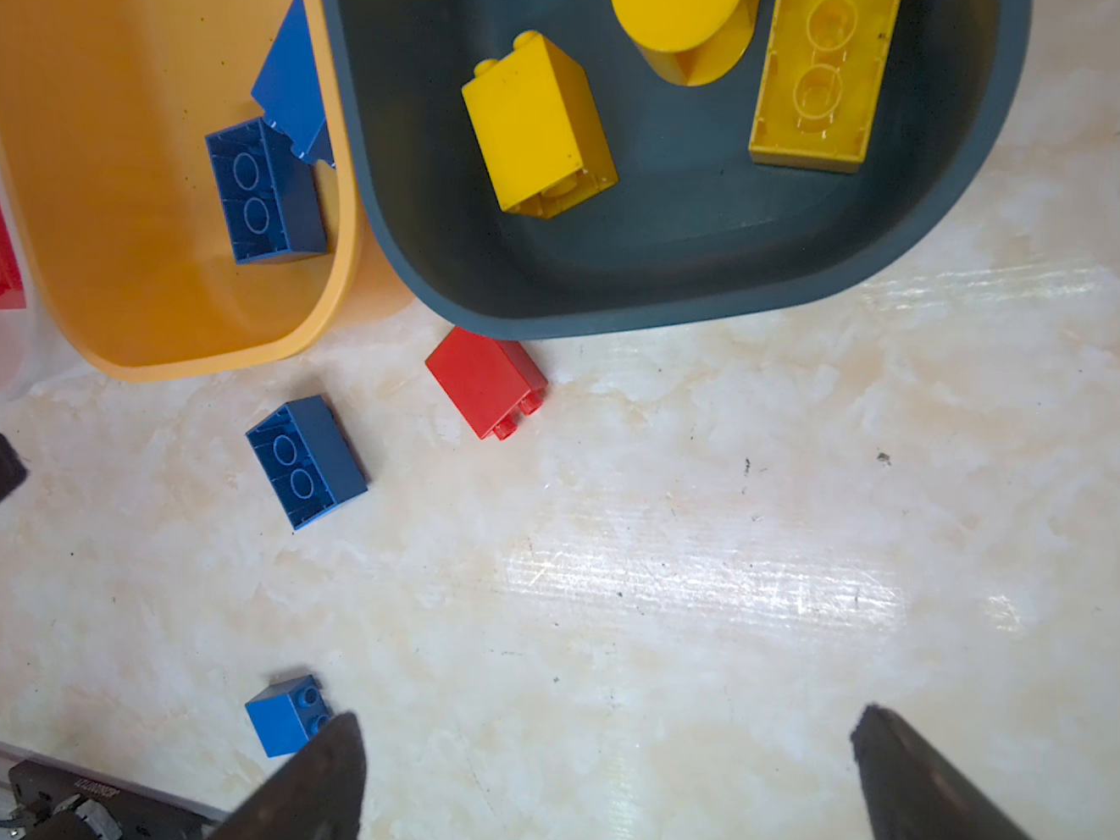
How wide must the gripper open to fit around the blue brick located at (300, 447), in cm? 4.0 centimeters.
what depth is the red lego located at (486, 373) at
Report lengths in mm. 222 millimeters.
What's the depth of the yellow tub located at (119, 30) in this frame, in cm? 25.0 centimeters.
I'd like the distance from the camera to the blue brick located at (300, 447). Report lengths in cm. 25.7 centimeters.
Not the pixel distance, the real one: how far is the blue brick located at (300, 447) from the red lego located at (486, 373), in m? 0.103 meters.
